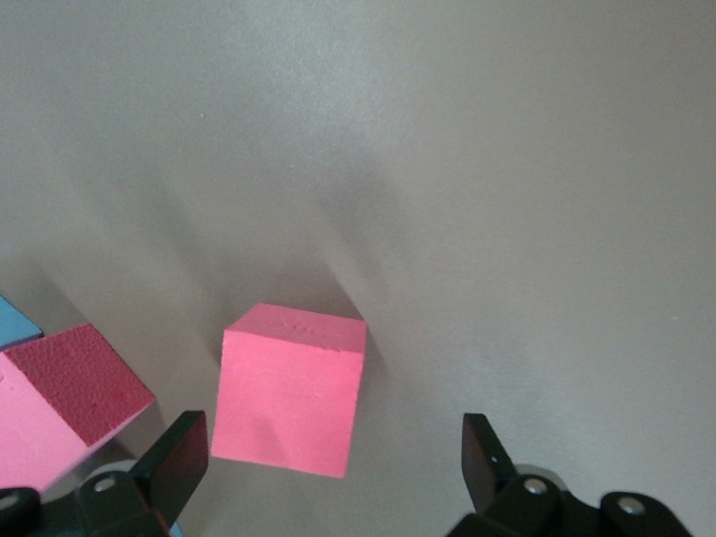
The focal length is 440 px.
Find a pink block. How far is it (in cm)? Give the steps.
Location: (292, 363)
Edges: (221, 378), (355, 399)
Apparent size = sqrt((355 - 221)^2 + (399 - 378)^2) = 136 px
Real size ≈ 6.0 cm
Depth = focal length * real size / apparent size = 440 * 6.0 / 136 = 19.4 cm
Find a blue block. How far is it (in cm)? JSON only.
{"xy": [18, 330], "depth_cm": 24.4}
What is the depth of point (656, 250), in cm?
23.6
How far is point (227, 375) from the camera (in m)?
0.189
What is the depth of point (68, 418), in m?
0.199
